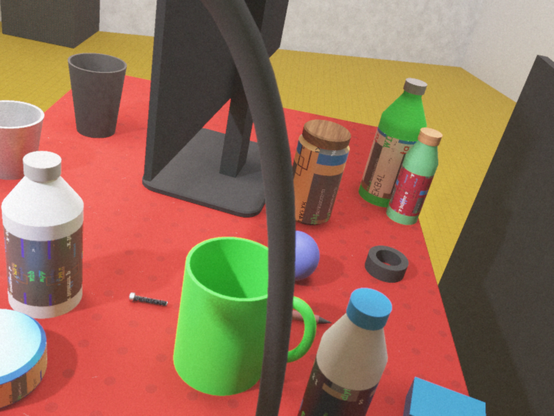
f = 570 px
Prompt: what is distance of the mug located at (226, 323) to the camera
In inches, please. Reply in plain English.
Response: I'd estimate 17.8 inches.

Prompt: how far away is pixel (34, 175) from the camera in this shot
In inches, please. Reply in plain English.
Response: Roughly 18.7 inches.

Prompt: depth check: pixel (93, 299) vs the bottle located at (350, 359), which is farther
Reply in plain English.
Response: The farther one is pixel (93, 299).

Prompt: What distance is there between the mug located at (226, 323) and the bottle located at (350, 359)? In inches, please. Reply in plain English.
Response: I'd say 4.2 inches.

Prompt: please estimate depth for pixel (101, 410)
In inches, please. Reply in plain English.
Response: 18.2 inches.

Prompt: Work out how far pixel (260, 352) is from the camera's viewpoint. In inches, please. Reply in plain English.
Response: I'd estimate 19.3 inches.

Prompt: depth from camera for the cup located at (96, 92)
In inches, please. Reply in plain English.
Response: Somewhere near 31.9 inches.

